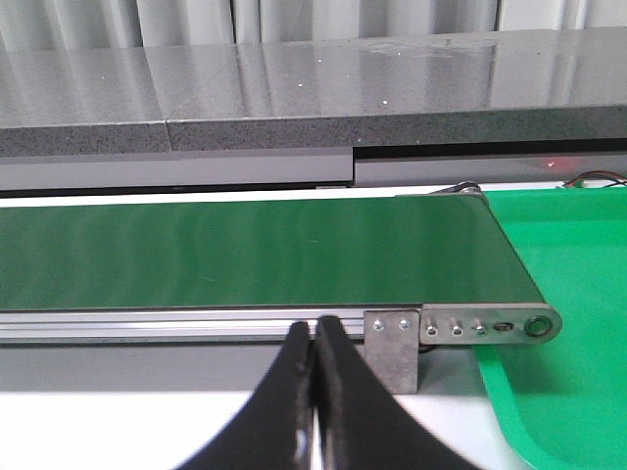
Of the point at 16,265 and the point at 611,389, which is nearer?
the point at 611,389

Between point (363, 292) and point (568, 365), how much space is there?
0.155 meters

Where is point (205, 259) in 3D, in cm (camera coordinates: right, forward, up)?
(-7.6, 34.8, -2.6)

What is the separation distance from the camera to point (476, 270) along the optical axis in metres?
0.319

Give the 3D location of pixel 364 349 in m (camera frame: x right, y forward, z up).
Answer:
(0.035, 0.306, -0.080)

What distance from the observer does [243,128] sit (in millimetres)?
574

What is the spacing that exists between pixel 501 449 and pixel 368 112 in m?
0.392

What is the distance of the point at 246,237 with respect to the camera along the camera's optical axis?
373mm

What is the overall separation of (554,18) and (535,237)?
83.7cm

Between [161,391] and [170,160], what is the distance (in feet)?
1.121

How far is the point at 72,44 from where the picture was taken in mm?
1180

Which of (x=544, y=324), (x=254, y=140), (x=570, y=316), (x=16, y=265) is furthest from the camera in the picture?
(x=254, y=140)

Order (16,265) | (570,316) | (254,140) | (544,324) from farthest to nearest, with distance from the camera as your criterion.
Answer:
(254,140) > (570,316) > (16,265) > (544,324)

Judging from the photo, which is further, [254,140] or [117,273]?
[254,140]

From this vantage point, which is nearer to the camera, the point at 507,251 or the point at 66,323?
the point at 66,323

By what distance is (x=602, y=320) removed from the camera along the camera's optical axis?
0.371 m

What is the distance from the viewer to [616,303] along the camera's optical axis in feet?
1.271

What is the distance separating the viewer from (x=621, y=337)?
35.4 cm

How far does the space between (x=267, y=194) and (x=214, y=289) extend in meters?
0.309

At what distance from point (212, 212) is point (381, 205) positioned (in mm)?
145

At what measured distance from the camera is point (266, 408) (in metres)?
0.076

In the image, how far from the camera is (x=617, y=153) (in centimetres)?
58.3

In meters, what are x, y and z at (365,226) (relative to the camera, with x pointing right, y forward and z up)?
(0.044, 0.379, -0.002)
